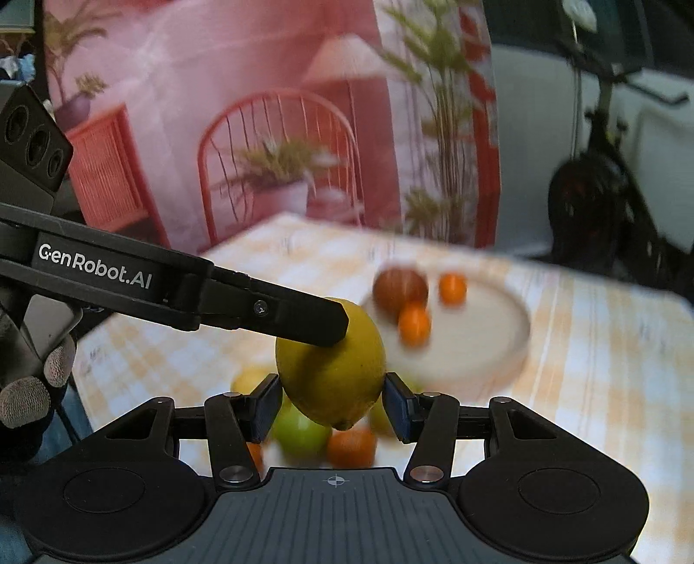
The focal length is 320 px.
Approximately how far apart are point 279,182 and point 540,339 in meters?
0.690

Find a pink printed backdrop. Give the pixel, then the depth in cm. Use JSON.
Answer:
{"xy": [260, 109], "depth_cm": 65.9}

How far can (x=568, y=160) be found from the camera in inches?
38.80

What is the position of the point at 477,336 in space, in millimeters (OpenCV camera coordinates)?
(163, 37, 338)

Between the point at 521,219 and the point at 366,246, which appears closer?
the point at 366,246

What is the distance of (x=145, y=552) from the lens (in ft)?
0.106

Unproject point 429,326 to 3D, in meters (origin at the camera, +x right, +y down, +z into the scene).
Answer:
(0.102, 0.024, 0.330)

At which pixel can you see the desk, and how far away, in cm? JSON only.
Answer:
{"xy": [607, 347], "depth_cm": 27.7}

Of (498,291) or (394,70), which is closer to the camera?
(498,291)

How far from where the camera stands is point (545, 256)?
4.165 ft

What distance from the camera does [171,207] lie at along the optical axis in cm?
71.9

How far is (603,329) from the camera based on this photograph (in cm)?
30.1

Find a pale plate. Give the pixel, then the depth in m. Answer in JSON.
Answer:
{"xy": [490, 343], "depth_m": 0.325}

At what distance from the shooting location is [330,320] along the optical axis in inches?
4.62

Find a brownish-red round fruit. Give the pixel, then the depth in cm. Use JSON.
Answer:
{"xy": [401, 289], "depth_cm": 35.2}

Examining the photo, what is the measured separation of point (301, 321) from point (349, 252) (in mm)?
458

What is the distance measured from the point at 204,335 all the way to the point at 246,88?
23.02 inches

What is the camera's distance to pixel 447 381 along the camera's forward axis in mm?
294

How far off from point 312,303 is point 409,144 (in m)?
0.859

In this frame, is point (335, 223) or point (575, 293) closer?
point (575, 293)

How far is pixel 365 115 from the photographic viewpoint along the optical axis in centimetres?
73.7
